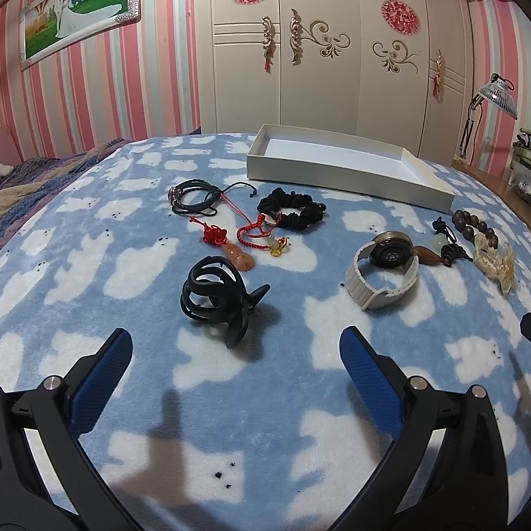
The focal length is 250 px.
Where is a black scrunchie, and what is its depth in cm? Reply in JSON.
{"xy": [312, 212], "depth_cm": 24.6}
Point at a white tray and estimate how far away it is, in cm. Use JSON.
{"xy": [296, 150], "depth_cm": 44.2}
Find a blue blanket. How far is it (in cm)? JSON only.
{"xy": [258, 435], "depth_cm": 10.8}
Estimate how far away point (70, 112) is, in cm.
157.5
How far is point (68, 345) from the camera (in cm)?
14.6
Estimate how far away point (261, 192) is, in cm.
30.8
